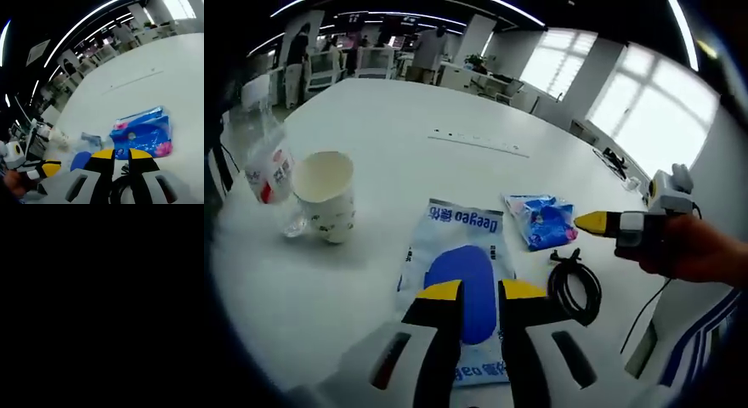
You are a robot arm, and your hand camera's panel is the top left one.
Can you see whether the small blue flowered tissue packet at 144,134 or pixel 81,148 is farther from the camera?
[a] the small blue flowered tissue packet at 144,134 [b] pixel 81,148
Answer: [b] pixel 81,148
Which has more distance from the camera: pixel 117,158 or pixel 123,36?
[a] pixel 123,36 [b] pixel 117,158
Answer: [a] pixel 123,36
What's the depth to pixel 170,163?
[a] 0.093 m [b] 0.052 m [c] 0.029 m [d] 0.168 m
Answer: [a] 0.093 m
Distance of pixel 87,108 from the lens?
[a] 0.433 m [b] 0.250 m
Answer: [a] 0.433 m
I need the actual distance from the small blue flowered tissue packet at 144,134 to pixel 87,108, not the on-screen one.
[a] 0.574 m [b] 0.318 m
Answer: [b] 0.318 m
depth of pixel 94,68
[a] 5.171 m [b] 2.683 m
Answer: [b] 2.683 m
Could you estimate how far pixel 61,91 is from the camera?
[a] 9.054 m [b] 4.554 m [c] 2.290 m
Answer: [b] 4.554 m
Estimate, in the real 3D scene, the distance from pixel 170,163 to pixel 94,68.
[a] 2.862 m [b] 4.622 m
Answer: [a] 2.862 m
